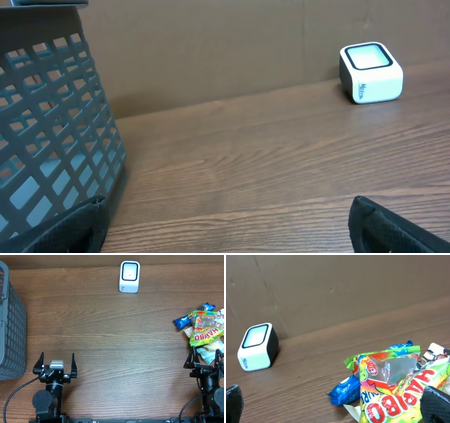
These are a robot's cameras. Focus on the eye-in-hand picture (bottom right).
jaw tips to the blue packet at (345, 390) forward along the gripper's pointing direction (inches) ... 6.4
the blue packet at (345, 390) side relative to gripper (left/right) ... right
